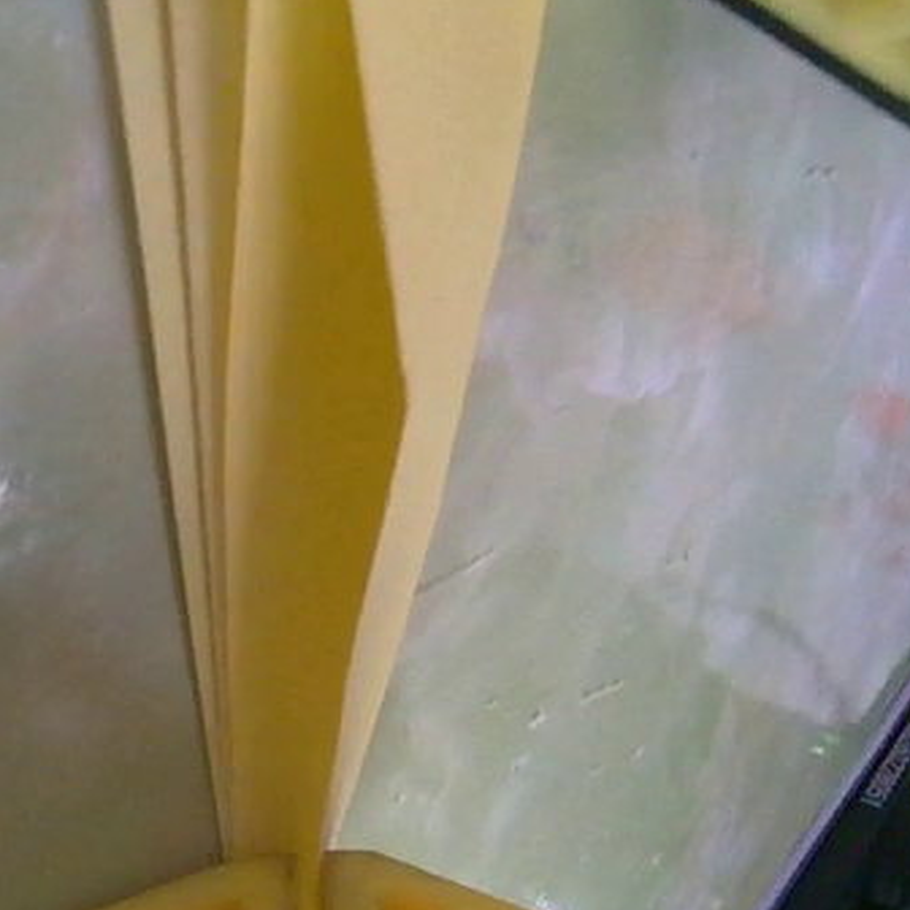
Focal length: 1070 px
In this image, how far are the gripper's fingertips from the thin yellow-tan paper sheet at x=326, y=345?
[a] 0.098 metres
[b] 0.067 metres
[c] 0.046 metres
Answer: c
